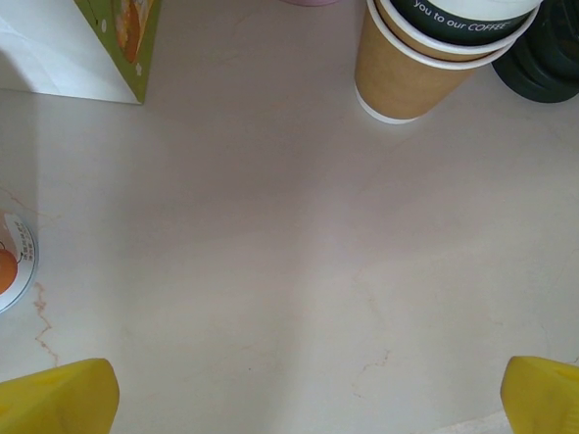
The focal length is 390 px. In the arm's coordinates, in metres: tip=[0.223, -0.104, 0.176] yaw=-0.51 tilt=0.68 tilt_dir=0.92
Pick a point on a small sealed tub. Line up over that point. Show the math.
Small sealed tub: pixel (0, 263)
Spot straight below the gripper: (280, 342)
Gap right in the image ≈ -0.157 m
Gap up in the image ≈ 0.046 m
Image right, in the arm's axes = (cos(yaw), sin(yaw)) = (cos(-0.51), sin(-0.51)) = (0.873, -0.488)
Image up, in the arm's axes = (-sin(yaw), cos(yaw)) = (0.488, 0.873)
Move = gap right * image right + gap up * image up = -0.157 * (0.873, -0.488) + 0.046 * (0.488, 0.873) = (-0.115, 0.117) m
New position = tip + move = (0.223, -0.104) + (-0.115, 0.117) = (0.108, 0.013) m
Length of the move = sqrt((-0.115)^2 + 0.117^2) = 0.164 m
Already lined up (within 0.02 m)? 0.164 >= 0.02, so no
